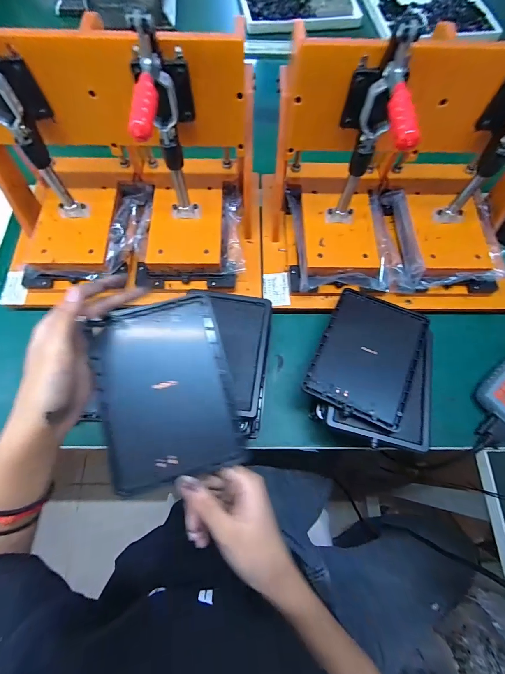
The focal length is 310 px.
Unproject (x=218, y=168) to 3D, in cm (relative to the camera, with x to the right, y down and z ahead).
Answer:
(-5.3, -26.5, 48.5)

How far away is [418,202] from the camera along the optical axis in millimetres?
464

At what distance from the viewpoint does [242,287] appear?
18.31 inches

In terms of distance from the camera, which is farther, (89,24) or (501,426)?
(501,426)

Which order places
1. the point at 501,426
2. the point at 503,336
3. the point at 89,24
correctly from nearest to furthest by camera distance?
the point at 89,24, the point at 501,426, the point at 503,336

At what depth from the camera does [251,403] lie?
0.362m

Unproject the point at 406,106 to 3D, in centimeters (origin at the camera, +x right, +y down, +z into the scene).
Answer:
(13.3, -19.9, 26.7)

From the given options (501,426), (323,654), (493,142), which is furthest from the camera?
(501,426)

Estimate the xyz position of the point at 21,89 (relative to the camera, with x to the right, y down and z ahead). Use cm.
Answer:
(-23.9, -25.5, 31.9)

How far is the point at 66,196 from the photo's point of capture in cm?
42.1

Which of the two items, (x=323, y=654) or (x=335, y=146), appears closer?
(x=323, y=654)

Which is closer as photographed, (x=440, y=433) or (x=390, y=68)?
(x=390, y=68)

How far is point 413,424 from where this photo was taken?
0.351m

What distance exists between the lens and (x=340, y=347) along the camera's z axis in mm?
390

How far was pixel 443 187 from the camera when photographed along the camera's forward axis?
1.519 ft

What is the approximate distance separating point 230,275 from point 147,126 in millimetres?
220

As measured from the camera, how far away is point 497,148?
13.96 inches

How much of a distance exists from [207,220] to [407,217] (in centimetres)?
29.2

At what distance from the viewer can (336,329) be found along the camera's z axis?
40.0cm

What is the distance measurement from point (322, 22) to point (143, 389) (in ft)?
2.943

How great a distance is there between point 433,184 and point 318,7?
0.613 metres

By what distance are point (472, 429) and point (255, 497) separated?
0.315 metres

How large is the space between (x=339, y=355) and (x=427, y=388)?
0.364 ft
